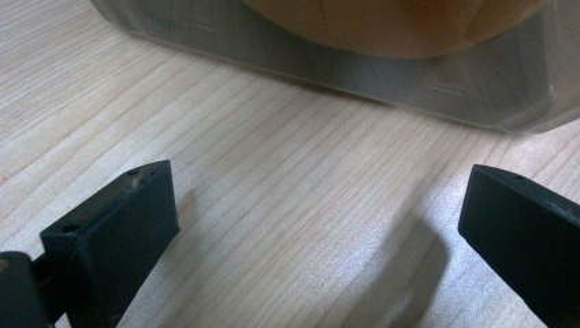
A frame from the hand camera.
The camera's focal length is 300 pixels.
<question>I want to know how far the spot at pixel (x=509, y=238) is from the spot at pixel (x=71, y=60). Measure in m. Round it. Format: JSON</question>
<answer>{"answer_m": 0.16}</answer>
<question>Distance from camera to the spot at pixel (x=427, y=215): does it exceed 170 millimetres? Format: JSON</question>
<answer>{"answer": false}</answer>
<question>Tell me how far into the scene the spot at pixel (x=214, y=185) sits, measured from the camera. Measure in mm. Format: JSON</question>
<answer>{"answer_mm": 102}</answer>
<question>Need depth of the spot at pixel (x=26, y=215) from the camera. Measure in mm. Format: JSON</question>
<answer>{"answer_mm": 94}</answer>
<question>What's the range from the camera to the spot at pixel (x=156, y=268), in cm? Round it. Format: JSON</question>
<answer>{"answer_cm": 9}</answer>
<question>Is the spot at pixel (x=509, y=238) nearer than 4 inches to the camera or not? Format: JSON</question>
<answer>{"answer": true}</answer>
